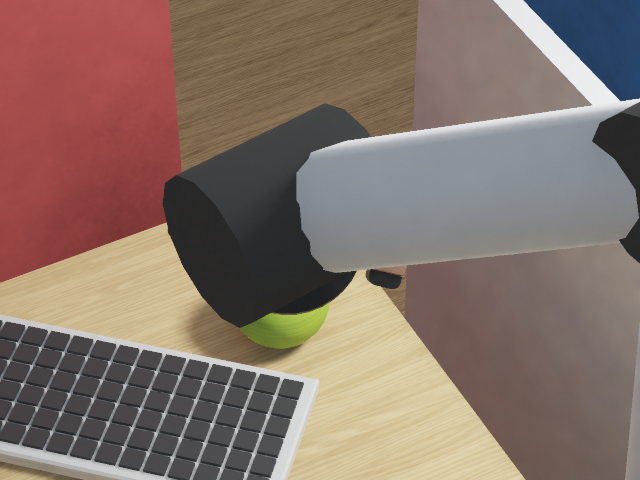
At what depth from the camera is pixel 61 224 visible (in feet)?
6.39

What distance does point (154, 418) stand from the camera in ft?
4.62

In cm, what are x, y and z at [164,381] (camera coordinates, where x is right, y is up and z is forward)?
(-11.9, -10.8, 143.3)

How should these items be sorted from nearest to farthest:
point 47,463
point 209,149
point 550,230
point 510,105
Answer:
point 550,230, point 47,463, point 510,105, point 209,149

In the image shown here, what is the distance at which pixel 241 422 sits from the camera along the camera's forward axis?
4.610 feet

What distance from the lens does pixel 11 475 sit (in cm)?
139.2

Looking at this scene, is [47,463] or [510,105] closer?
[47,463]

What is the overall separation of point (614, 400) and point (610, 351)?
0.05 metres

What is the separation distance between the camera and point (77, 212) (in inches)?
76.71

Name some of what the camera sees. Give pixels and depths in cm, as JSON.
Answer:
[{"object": "keyboard", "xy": [142, 409], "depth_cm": 141.4}]

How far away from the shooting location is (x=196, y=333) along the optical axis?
1.49 m

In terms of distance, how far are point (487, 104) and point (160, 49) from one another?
0.46m

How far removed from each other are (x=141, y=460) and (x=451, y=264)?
16.80 inches

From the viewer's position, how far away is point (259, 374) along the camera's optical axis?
4.730 ft

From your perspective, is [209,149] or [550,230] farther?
[209,149]

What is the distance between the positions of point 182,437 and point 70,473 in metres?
0.09

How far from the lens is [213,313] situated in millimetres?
1505

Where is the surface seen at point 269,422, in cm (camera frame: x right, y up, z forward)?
(-3.8, -13.7, 140.5)
